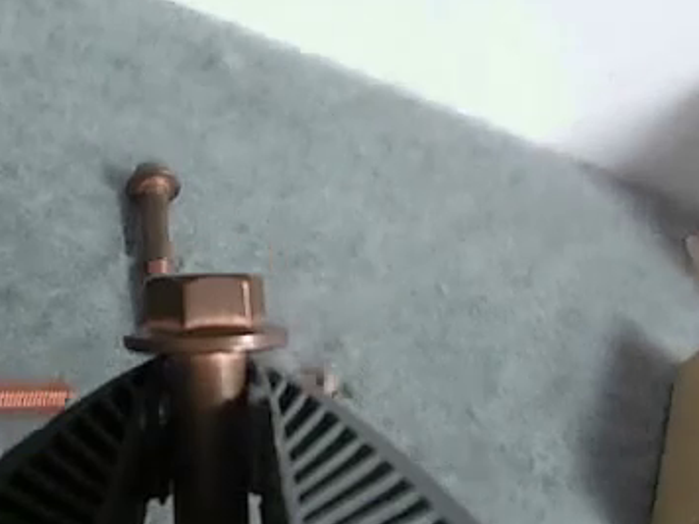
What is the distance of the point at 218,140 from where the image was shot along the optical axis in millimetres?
392

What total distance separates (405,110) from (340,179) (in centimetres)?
10.8

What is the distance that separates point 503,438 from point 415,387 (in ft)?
0.139

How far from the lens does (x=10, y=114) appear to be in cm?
32.3

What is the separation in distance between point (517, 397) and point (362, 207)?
0.361ft

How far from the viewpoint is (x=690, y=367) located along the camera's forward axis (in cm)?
48.0

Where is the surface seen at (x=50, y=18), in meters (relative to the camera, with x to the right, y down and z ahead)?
(-0.132, -0.108, 0.379)

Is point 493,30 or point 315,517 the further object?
point 493,30

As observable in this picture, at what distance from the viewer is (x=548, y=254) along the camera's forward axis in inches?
19.61

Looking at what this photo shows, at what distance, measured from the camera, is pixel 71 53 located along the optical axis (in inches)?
14.57

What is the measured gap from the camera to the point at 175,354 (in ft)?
0.353

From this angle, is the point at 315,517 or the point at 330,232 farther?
the point at 330,232

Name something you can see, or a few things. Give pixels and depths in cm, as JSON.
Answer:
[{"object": "copper bolt", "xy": [203, 307], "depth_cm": 10.7}]

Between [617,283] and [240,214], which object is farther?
[617,283]

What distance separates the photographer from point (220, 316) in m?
0.107

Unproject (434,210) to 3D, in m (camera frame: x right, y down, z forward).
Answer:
(0.043, -0.026, 0.459)

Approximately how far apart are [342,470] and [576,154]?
0.536 metres

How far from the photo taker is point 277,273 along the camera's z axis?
353 mm
